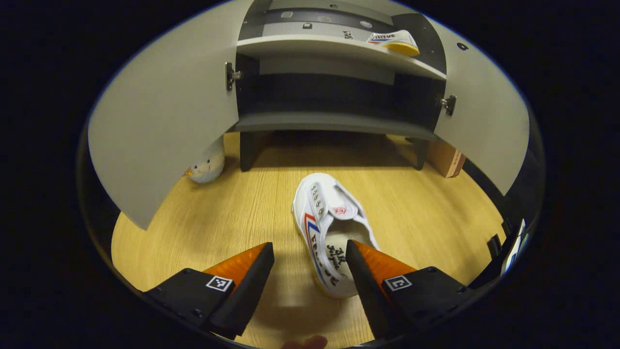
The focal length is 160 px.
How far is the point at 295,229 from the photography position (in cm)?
23.7

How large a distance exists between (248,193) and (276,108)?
0.24 m

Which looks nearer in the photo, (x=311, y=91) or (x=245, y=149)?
(x=245, y=149)

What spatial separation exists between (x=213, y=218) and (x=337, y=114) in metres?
0.35

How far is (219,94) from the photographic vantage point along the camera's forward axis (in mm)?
168

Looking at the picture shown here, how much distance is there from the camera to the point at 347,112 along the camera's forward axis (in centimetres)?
33.7

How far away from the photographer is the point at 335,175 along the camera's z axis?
0.35 meters

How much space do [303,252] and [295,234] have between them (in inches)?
1.41

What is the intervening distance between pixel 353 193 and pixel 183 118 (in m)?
0.31

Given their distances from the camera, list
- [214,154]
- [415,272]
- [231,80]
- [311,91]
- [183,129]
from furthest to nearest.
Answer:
[311,91] → [214,154] → [231,80] → [183,129] → [415,272]

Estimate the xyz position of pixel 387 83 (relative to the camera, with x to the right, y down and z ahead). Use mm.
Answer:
(288, -397, 415)

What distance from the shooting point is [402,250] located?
0.20 meters

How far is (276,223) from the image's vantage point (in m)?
0.24

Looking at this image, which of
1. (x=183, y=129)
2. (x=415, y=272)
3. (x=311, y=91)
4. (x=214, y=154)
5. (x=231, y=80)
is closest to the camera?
(x=415, y=272)

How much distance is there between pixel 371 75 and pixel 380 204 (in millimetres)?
489

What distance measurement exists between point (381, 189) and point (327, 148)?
8.34 inches

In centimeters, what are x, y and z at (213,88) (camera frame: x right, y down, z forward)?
(-13.0, -13.9, 14.7)

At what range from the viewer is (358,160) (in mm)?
402

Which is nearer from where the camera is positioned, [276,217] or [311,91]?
[276,217]

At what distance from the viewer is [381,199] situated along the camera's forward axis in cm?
28.9

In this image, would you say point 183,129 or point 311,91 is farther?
point 311,91

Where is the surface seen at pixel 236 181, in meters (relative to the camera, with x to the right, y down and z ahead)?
(-0.162, 0.009, 0.317)

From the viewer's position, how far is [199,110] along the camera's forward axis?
0.440ft
